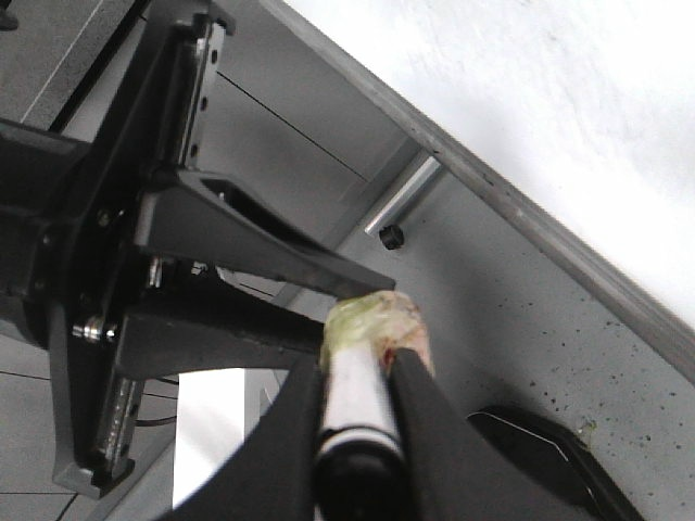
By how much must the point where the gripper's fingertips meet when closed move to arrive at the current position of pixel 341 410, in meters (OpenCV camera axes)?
(-0.003, -0.003, -0.024)

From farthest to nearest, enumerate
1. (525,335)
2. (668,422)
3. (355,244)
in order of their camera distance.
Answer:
(355,244) → (525,335) → (668,422)

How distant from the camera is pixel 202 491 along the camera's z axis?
68mm

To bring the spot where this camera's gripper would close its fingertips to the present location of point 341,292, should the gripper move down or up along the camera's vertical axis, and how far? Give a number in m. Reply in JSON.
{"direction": "up", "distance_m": 0.020}

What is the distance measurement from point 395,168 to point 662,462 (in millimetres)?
836

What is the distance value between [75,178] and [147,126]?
0.024 m

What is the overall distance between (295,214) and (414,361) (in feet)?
4.024

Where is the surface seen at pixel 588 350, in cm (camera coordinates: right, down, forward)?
(44.9, 19.2, 101.8)

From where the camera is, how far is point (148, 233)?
0.143 metres

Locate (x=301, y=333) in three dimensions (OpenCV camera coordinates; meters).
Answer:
(-0.016, 0.027, 0.170)

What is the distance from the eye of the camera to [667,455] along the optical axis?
2.895 ft

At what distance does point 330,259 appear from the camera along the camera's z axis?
0.502 ft

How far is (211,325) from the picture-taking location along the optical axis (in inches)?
6.39

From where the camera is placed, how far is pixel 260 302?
0.174 metres

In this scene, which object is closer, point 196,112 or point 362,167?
point 196,112

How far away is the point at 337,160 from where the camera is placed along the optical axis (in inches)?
49.10

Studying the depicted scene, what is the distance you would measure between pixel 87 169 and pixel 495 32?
184 mm

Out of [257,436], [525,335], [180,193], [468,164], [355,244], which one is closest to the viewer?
[257,436]

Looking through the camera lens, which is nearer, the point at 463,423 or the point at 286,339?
the point at 463,423

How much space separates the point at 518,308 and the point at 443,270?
8.34 inches

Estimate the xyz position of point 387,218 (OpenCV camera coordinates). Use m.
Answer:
(0.094, -0.082, 1.420)

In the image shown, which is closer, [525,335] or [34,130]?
[34,130]

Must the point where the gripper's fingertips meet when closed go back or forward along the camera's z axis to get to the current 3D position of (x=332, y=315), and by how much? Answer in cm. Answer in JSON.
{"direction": "forward", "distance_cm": 2.6}

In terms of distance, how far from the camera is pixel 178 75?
15.9 cm

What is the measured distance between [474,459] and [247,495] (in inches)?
1.21

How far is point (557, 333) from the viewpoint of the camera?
1.066 meters

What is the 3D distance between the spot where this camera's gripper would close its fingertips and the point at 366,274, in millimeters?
43
